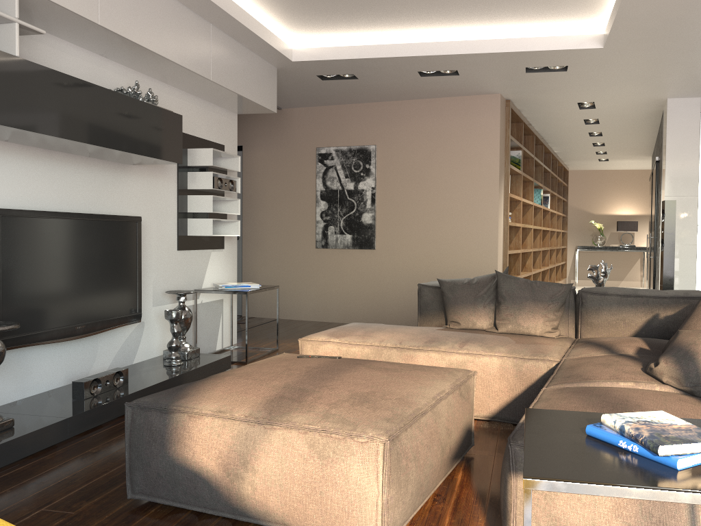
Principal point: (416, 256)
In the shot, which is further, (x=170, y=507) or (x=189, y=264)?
(x=189, y=264)

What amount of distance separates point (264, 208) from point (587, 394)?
5.73 m

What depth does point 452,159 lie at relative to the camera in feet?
21.1

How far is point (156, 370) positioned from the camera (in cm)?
390

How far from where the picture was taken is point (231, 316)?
5.31m

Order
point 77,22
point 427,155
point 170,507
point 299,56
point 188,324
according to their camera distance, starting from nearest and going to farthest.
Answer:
point 170,507
point 77,22
point 188,324
point 299,56
point 427,155

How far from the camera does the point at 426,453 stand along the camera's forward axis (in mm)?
2104

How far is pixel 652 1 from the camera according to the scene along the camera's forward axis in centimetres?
379

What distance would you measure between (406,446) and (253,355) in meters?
3.33

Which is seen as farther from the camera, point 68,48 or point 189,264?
point 189,264

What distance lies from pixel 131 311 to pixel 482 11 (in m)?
3.26

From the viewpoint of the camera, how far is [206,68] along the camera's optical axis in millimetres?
4235

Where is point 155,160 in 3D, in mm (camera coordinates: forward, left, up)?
(3786, 1645, 606)

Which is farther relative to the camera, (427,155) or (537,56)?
(427,155)

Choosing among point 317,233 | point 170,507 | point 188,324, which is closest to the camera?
point 170,507

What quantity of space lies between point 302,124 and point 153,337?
3512mm

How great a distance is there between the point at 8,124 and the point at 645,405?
2.84 m

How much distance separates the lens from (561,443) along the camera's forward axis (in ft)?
4.18

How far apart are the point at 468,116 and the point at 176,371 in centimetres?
394

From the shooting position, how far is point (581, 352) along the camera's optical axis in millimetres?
3153

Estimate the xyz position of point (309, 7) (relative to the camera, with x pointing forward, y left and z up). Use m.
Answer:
(4.46, 0.79, 1.85)

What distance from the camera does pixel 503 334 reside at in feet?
11.7

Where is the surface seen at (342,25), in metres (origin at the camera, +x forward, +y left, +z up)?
(4.84, 0.59, 1.86)
